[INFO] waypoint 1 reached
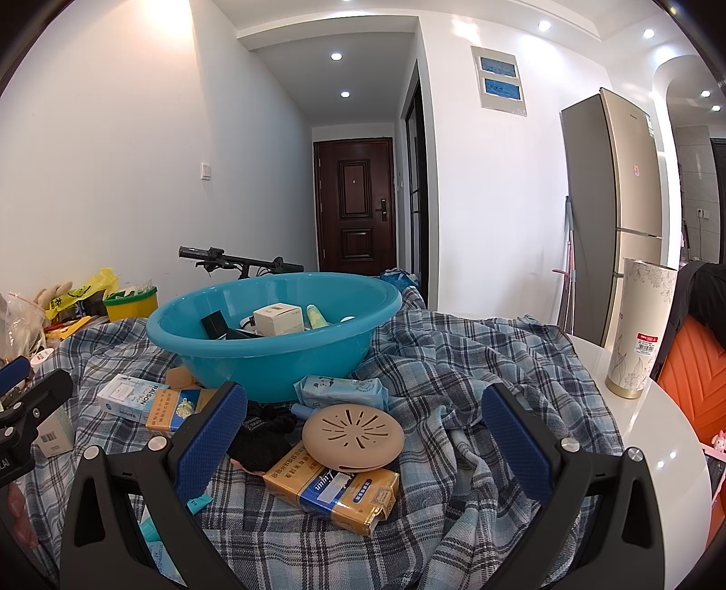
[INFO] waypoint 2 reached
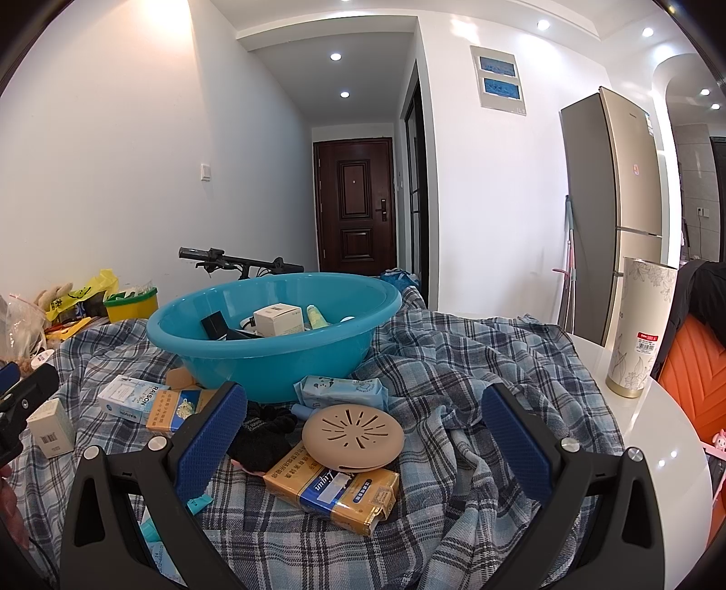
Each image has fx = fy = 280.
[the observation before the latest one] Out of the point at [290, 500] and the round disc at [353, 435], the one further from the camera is the round disc at [353, 435].
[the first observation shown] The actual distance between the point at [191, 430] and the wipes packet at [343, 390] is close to 188 millimeters.
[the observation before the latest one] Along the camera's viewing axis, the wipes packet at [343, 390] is 246 millimeters out.
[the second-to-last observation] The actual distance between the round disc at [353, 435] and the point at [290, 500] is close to 72 millimeters.
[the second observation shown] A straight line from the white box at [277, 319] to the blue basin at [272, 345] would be 205 millimeters long.
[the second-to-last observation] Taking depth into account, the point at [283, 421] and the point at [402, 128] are 3594 millimeters apart.
